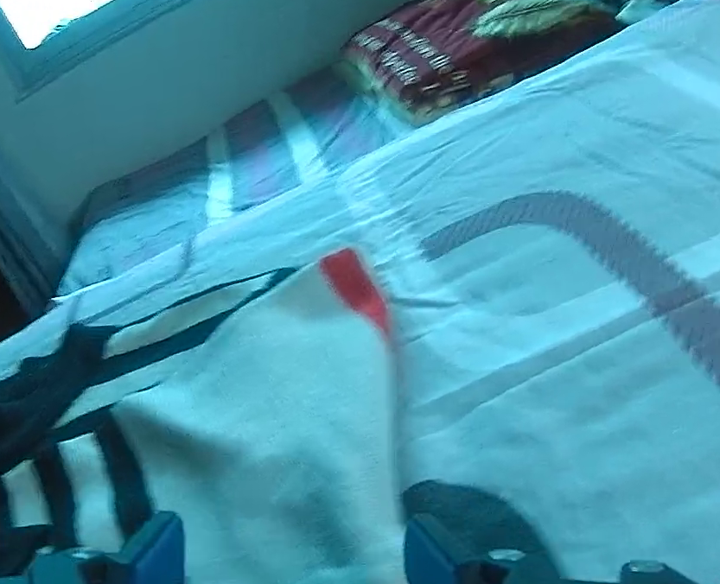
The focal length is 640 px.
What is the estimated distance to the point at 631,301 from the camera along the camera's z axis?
0.25 m

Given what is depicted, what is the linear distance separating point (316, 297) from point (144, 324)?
124mm

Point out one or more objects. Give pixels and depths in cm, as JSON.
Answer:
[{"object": "bed", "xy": [702, 152], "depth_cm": 30.5}]

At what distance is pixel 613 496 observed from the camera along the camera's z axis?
185 millimetres

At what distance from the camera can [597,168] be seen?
0.33 m

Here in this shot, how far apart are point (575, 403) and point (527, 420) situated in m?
0.02

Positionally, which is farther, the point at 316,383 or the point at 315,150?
the point at 315,150

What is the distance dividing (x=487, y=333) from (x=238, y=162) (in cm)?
129.0

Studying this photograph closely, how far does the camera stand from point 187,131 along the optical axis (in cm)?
177.9

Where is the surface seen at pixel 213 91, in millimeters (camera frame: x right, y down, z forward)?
(-407, -588, 1750)

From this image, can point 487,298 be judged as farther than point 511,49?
No

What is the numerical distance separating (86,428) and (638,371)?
271 mm

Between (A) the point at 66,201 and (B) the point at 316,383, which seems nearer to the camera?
(B) the point at 316,383

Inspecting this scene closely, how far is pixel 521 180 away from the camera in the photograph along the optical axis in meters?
0.35

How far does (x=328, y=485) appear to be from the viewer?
0.689 ft

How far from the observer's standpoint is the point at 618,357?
0.748ft

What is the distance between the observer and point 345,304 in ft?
0.97

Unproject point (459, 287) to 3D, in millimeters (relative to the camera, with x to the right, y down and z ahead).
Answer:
(47, -3, 298)
